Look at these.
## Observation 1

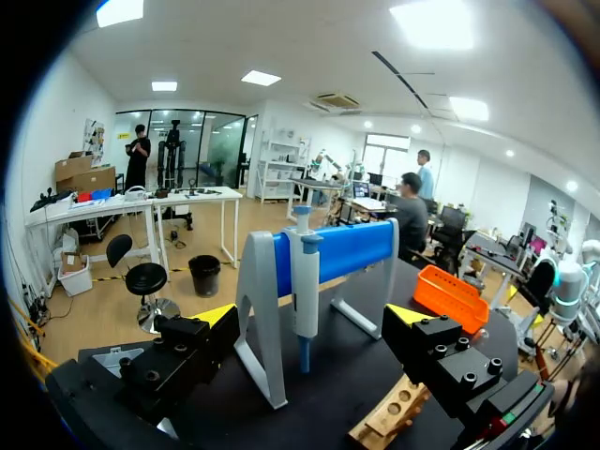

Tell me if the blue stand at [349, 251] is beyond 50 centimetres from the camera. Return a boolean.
False
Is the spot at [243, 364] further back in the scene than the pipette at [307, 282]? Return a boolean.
True
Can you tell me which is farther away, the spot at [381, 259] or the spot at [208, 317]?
The spot at [381, 259].
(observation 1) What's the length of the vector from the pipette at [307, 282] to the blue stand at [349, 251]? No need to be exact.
Approximately 10 centimetres.
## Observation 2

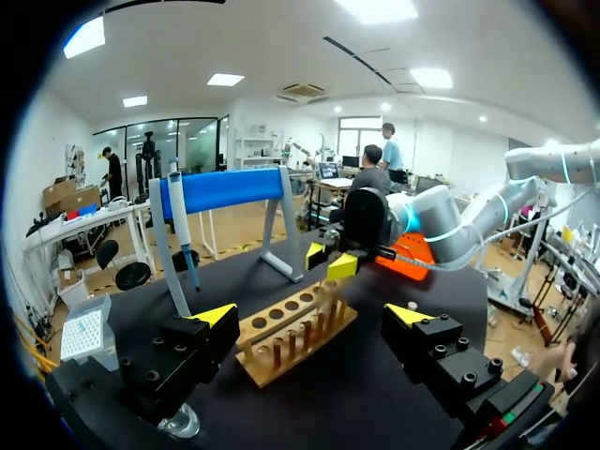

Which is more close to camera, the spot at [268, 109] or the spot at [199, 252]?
The spot at [199, 252].
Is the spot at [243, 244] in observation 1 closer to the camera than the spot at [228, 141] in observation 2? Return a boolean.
True
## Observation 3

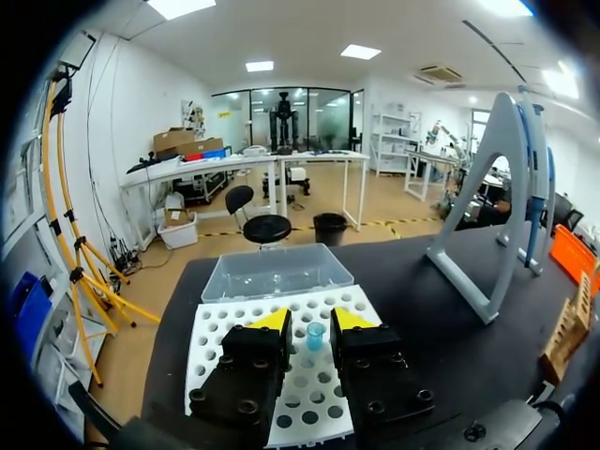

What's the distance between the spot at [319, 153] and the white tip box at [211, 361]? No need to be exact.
Approximately 176 centimetres.
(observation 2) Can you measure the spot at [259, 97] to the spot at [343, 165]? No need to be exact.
Approximately 327 centimetres.
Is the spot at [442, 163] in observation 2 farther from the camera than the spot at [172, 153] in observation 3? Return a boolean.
True
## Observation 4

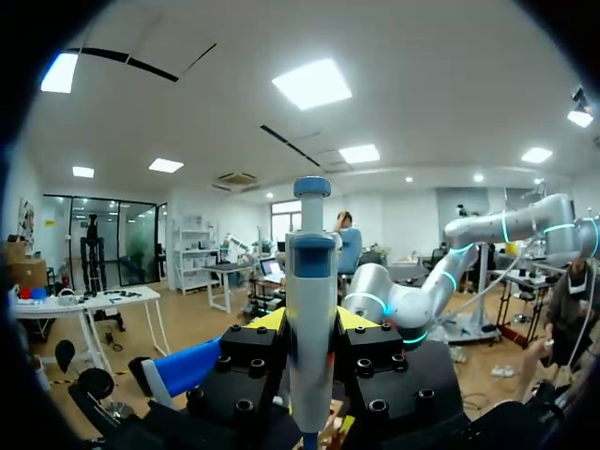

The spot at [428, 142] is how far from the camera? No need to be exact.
Approximately 247 centimetres.
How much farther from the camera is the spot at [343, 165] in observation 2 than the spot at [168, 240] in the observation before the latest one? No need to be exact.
439 centimetres.
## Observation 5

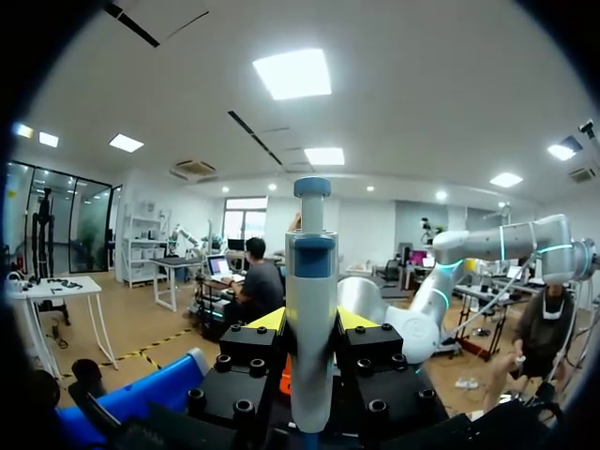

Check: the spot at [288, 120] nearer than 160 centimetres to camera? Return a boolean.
False
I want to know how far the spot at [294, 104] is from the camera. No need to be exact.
Approximately 181 centimetres.
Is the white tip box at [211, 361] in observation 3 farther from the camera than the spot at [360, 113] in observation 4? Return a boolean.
False
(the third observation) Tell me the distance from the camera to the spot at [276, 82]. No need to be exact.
Approximately 419 centimetres.
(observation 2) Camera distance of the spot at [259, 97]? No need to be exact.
Approximately 398 centimetres.
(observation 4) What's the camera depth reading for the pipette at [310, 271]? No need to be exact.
Approximately 9 centimetres.
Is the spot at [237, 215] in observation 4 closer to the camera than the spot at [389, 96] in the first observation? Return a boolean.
False
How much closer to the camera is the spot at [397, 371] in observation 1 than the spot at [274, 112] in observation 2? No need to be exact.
416 centimetres.
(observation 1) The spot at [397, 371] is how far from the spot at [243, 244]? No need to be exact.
Approximately 237 centimetres.
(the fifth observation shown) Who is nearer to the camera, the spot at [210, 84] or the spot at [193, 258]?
The spot at [210, 84].
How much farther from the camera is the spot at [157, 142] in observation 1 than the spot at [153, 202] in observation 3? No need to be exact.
163 centimetres.
